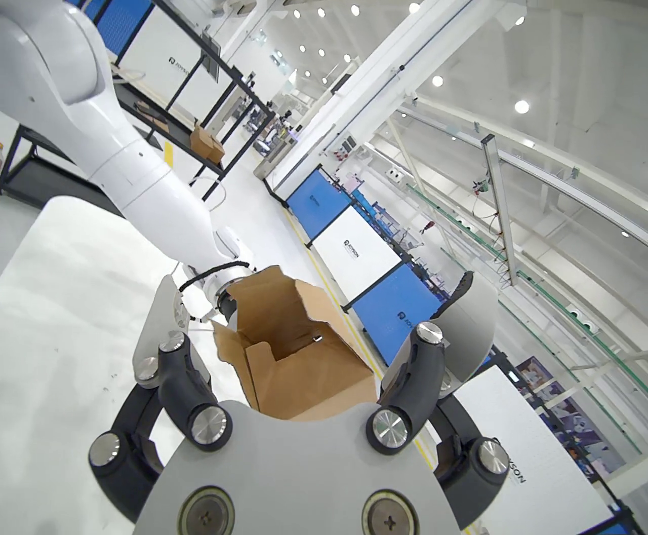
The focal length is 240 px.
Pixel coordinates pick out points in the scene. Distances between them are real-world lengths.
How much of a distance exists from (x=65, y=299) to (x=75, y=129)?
0.772 feet

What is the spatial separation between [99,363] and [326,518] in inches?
15.89

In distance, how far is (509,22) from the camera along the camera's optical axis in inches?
91.36

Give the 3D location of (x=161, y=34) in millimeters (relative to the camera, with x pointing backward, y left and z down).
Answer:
(-2788, 1759, -2723)

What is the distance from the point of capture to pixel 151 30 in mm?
2730

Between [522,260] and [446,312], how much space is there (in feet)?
19.40

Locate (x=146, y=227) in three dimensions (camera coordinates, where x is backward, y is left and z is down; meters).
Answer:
(-0.308, 0.203, -0.042)

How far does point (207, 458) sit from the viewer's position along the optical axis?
0.170ft

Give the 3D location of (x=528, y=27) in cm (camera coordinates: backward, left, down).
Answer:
(-244.4, -253.4, -268.2)

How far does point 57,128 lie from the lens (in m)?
0.24

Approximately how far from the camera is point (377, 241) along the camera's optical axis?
9.738 feet

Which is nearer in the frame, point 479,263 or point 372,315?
point 372,315

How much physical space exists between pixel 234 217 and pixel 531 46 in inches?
159.19

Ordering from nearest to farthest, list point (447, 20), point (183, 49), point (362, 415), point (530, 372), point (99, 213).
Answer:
1. point (362, 415)
2. point (99, 213)
3. point (447, 20)
4. point (183, 49)
5. point (530, 372)

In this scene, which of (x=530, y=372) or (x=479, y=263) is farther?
(x=479, y=263)

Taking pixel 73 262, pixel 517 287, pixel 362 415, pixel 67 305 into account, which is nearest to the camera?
pixel 362 415

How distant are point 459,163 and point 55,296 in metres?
5.86

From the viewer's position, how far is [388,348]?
2646mm

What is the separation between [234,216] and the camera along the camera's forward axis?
8.189ft

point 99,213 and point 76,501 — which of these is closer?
point 76,501

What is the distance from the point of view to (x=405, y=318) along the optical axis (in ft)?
8.62

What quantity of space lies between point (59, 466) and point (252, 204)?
308.6cm

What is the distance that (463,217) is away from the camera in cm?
482.8
